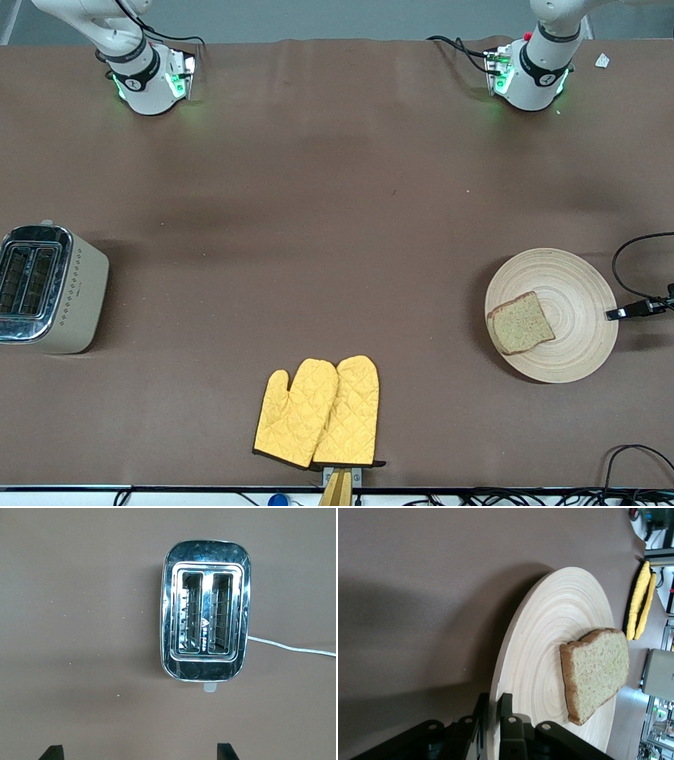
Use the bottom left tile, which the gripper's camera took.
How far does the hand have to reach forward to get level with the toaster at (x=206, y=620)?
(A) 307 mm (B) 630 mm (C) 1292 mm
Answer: (A)
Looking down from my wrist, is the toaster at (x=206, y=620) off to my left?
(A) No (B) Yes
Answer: (A)
